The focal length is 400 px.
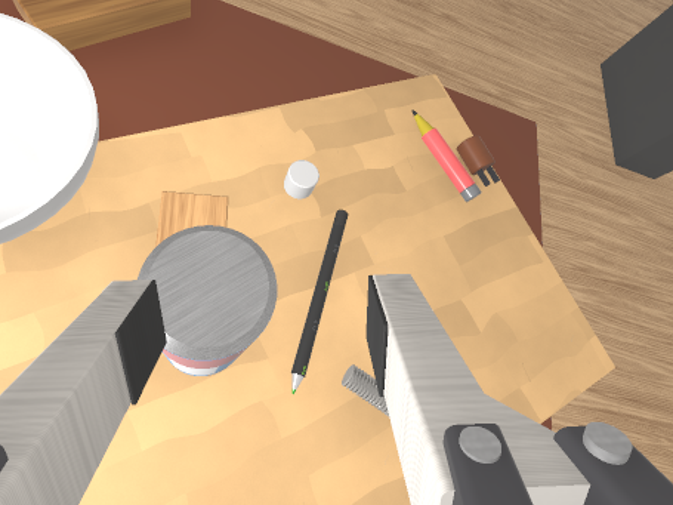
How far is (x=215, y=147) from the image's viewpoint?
1.046ft

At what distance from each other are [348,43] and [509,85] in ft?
2.213

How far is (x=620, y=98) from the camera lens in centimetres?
166.9

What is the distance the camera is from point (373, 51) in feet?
4.660

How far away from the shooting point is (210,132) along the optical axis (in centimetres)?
32.2

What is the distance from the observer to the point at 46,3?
0.284 meters

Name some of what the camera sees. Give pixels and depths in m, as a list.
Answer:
- cube (190,212): 0.253 m
- marker (447,159): 0.372 m
- charger (478,159): 0.376 m
- pen (318,301): 0.294 m
- can (210,295): 0.151 m
- cylinder (301,179): 0.309 m

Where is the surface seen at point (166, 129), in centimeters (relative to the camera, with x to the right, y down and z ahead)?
(-13.6, -9.8, 31.0)

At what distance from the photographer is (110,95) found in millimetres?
306

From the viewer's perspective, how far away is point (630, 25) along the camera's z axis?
2032 millimetres

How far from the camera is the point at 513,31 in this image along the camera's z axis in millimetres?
1717

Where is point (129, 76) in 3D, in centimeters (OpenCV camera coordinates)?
(-17.1, -14.5, 31.7)
